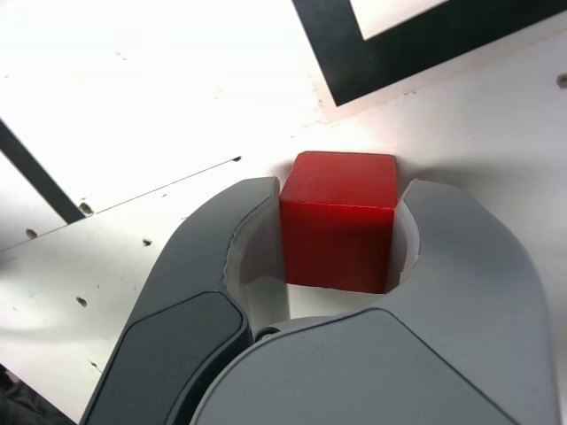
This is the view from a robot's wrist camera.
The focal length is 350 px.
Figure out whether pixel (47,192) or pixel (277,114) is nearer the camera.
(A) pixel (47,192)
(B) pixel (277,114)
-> (B) pixel (277,114)
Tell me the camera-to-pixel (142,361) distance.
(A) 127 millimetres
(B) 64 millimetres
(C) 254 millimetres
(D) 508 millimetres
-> (B) 64 millimetres
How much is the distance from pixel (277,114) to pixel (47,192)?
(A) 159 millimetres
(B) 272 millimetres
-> (A) 159 millimetres
